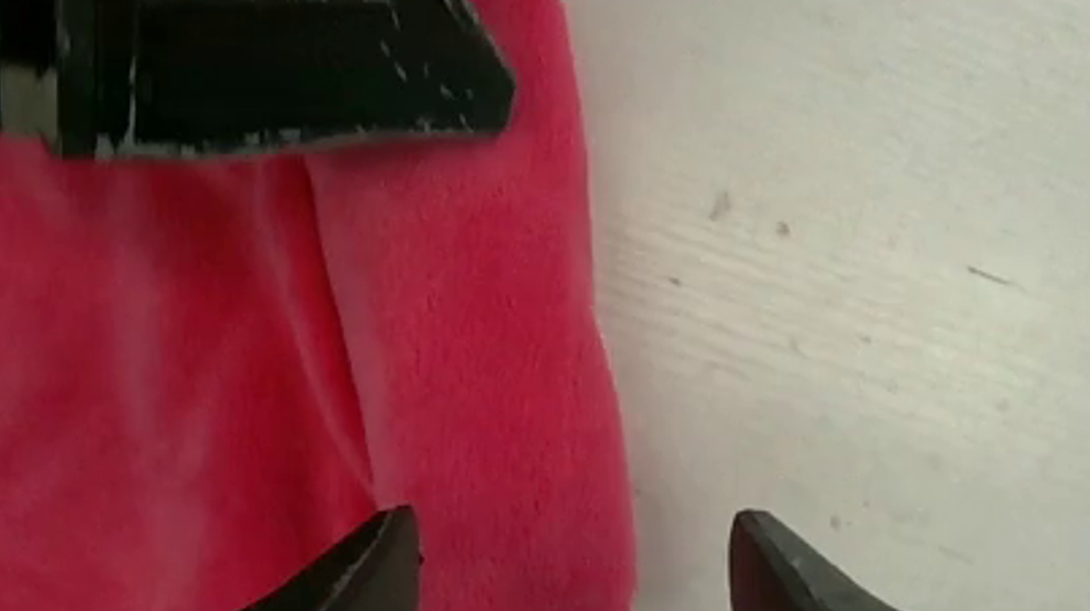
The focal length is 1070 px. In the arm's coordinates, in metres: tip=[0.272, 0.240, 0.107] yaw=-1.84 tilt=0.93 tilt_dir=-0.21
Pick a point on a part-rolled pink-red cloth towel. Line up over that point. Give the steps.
Part-rolled pink-red cloth towel: at (33, 412)
Where the gripper would land: (597, 516)
Error right in the image ~ -0.127 m
Error up in the image ~ 0.022 m
Image right, in the arm's axes = (cos(yaw), sin(yaw)) = (cos(-1.84), sin(-1.84)) = (-0.266, -0.964)
Image up, in the arm's axes = (-sin(yaw), cos(yaw)) = (0.964, -0.266)
Move = error right * image right + error up * image up = -0.127 * (-0.266, -0.964) + 0.022 * (0.964, -0.266) = (0.055, 0.117) m
Target = tip + move = (0.272, 0.240) + (0.055, 0.117) = (0.327, 0.357) m
Length of the move = sqrt(0.055**2 + 0.117**2) = 0.129 m
Lined up before moving (within 0.02 m)? 0.129 >= 0.02, so no
